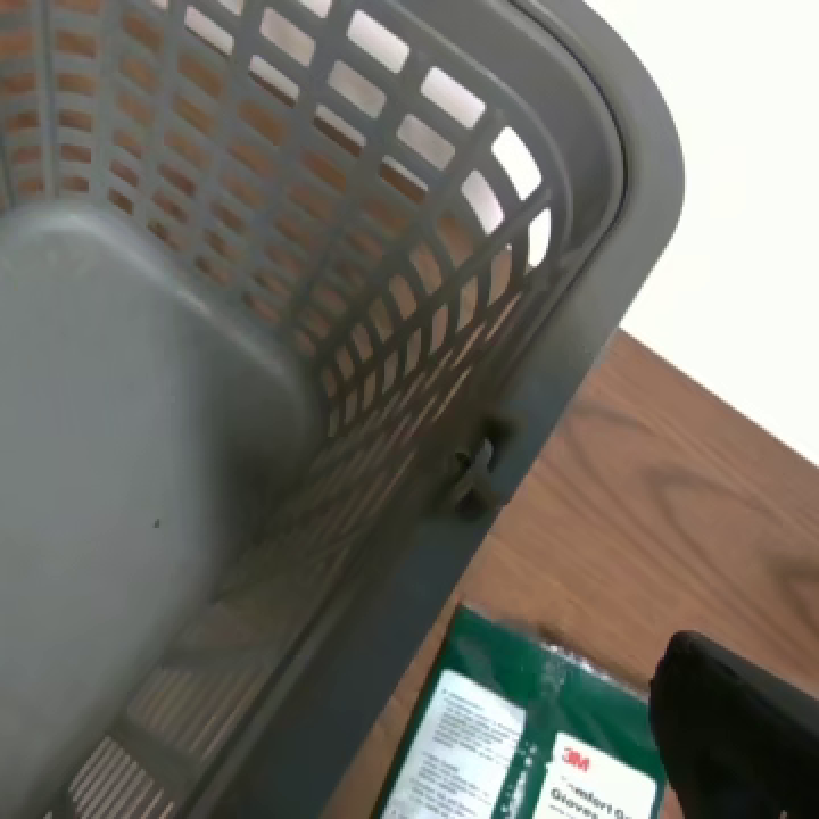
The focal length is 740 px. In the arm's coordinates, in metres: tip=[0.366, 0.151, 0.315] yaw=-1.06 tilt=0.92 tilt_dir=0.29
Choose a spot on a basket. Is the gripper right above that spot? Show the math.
Basket: pixel (583, 137)
Spot straight below the gripper: (140, 724)
Gap right in the image ~ 0.102 m
Gap up in the image ~ 0.168 m
Image right, in the arm's axes = (cos(yaw), sin(yaw)) = (cos(-1.06), sin(-1.06)) = (0.489, -0.872)
Image up, in the arm's axes = (-sin(yaw), cos(yaw)) = (0.872, 0.489)
Move = gap right * image right + gap up * image up = 0.102 * (0.489, -0.872) + 0.168 * (0.872, 0.489) = (0.196, -0.007) m
Goal = tip + move = (0.366, 0.151) + (0.196, -0.007) = (0.562, 0.144) m
Length of the move = sqrt(0.196**2 + (-0.007)**2) = 0.196 m
Lined up (within 0.02 m)? 0.196 >= 0.02, so no
